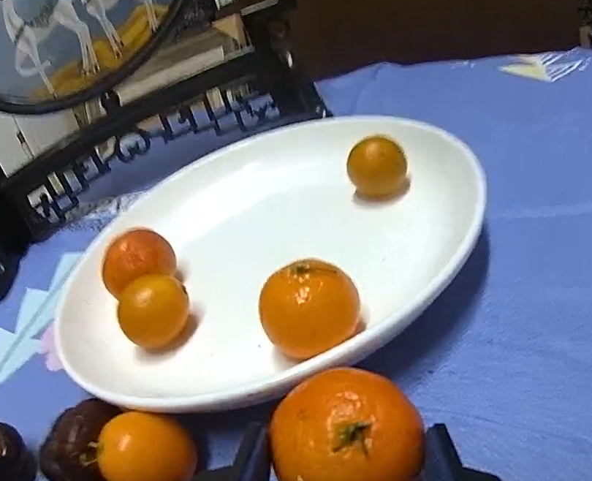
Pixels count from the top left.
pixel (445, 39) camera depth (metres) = 0.954
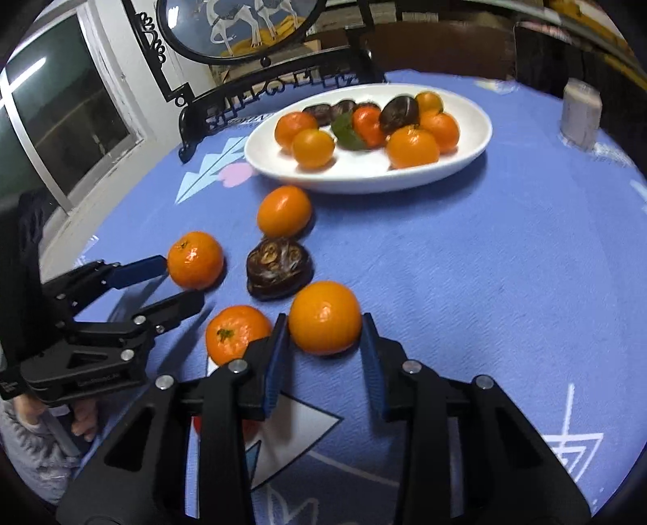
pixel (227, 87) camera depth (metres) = 0.352
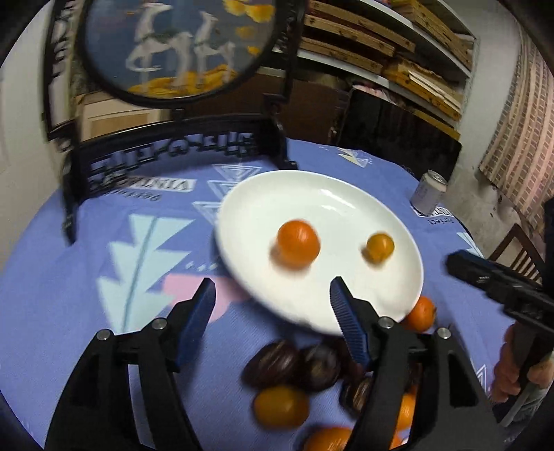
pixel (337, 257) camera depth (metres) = 0.245
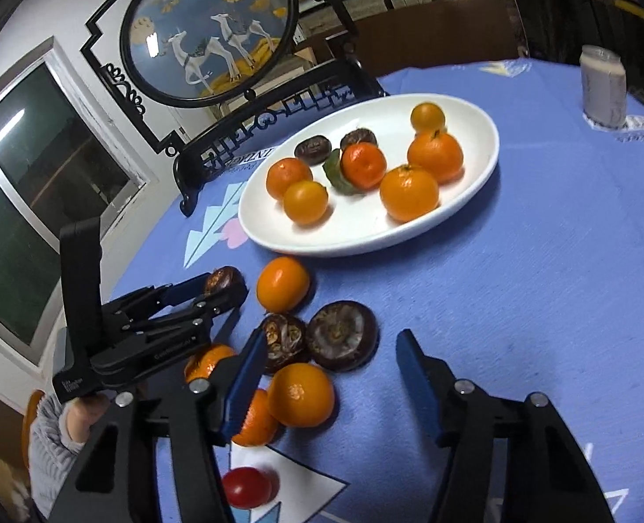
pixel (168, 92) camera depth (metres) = 0.337
